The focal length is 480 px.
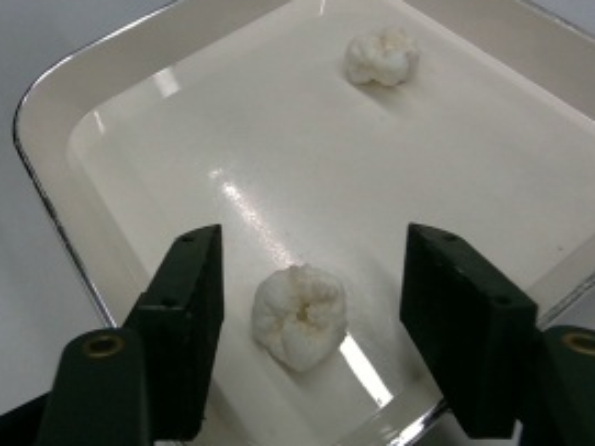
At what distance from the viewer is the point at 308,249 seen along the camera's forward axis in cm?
12.7

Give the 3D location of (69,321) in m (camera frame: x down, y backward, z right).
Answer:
(0.026, -0.123, -0.061)

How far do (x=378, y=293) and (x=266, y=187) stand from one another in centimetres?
4.5

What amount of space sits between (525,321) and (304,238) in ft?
0.23

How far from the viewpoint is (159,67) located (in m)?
0.17

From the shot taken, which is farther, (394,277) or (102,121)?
(102,121)

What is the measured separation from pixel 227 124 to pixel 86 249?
0.06m

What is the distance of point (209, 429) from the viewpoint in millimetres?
101

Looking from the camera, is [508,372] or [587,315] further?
[587,315]

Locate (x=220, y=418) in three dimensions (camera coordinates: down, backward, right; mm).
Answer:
(44, -105, -17)

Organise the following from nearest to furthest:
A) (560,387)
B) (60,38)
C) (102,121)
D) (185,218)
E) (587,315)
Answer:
(560,387) → (587,315) → (185,218) → (102,121) → (60,38)

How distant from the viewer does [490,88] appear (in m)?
0.15

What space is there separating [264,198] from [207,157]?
2.5cm

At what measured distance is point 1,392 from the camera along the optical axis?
0.11 m

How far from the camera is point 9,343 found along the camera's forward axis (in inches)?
4.77

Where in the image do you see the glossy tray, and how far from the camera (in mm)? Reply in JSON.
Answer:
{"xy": [60, 88], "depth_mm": 153}

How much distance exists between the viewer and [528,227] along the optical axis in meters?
0.13

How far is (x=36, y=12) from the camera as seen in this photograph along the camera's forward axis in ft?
0.67
